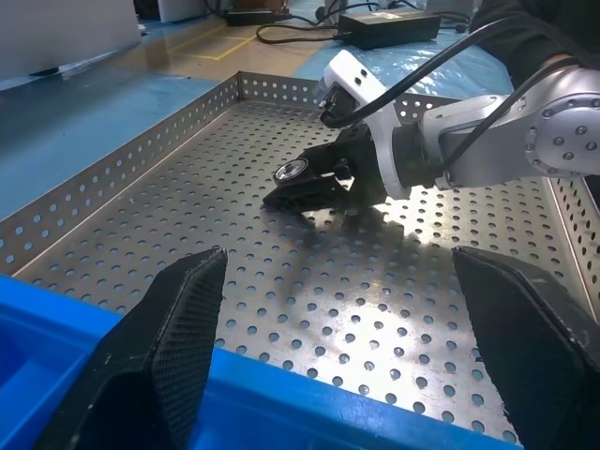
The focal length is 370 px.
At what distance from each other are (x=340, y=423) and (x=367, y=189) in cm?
20.3

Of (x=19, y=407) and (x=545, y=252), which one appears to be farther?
(x=545, y=252)

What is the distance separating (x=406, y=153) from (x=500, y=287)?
0.208 m

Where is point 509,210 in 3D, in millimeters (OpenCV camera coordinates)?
(193, -16, 333)

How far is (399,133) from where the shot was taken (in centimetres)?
27.7

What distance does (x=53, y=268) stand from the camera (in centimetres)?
27.9

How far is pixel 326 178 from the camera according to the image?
0.307m

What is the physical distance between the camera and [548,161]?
22.3 cm

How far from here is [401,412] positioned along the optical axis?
13.4 cm

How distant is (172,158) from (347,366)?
0.987 ft

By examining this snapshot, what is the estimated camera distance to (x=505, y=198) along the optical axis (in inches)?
13.56

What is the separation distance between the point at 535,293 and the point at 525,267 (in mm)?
11

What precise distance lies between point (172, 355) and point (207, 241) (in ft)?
0.792

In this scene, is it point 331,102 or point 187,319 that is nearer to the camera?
point 187,319

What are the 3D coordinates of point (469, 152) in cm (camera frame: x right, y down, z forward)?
(11.9, -5.3, 25.4)

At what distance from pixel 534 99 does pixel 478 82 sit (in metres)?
0.446

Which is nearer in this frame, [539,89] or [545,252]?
[539,89]

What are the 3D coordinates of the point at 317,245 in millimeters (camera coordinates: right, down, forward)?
(16, 14, 298)

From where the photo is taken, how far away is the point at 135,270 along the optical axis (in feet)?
0.912

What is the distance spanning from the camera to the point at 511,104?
9.05 inches

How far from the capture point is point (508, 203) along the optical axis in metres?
0.338

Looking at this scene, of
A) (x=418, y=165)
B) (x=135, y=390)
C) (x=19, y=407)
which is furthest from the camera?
(x=418, y=165)

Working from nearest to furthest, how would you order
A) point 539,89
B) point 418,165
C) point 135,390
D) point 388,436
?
point 135,390
point 388,436
point 539,89
point 418,165
